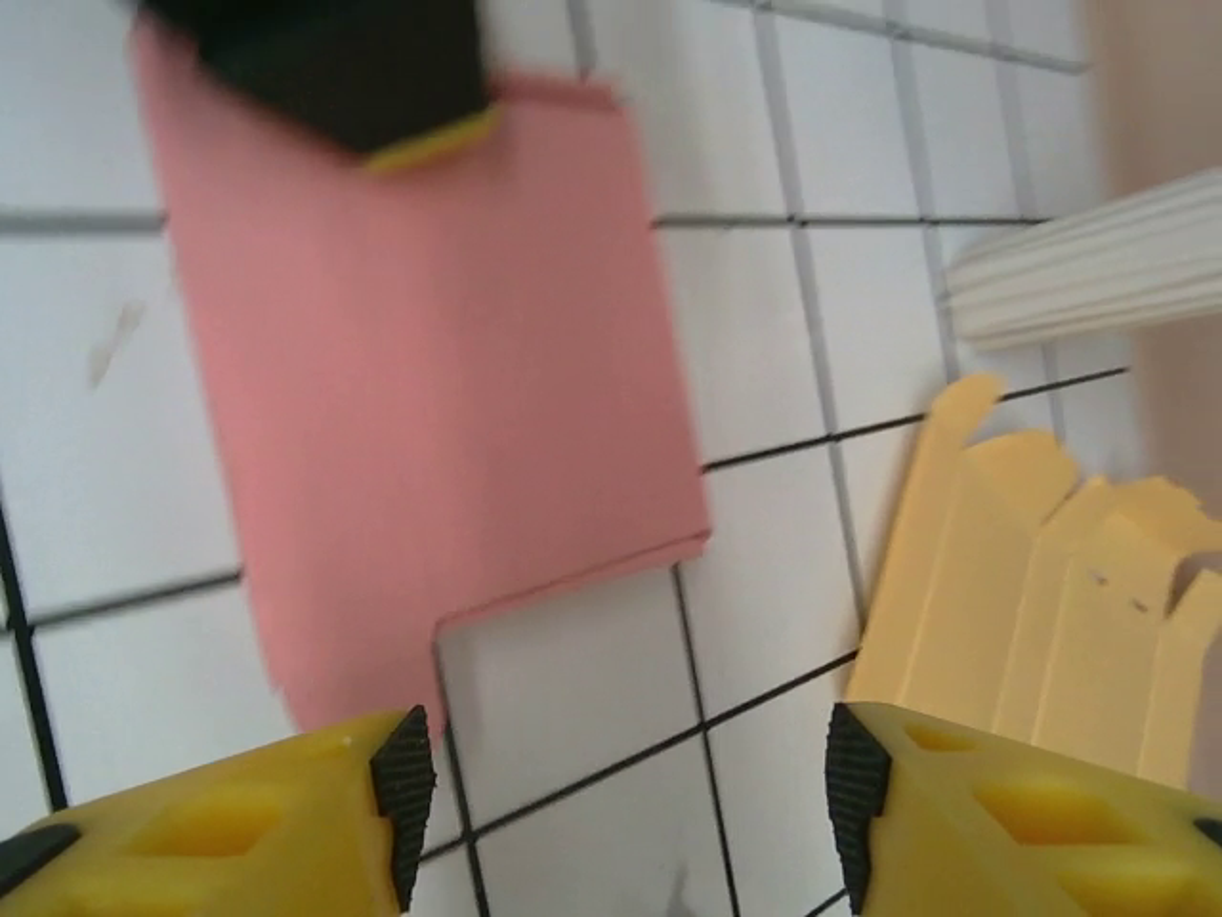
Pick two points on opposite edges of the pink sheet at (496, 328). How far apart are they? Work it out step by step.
Actual size ~ 14.9 cm
Opposite edges: (206, 392), (663, 292)
Apparent size = sqrt((663 - 206)**2 + (392 - 292)**2) = 468 px
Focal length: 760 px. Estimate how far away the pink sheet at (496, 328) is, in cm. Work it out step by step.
Depth = focal length * actual size / apparent size = 760 * 14.9 / 468 = 24.2 cm
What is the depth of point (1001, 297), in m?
0.370
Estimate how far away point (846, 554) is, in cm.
34.7
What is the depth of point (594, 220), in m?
0.250
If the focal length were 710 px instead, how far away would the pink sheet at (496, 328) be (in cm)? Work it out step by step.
Depth = focal length * actual size / apparent size = 710 * 14.9 / 468 = 22.6 cm
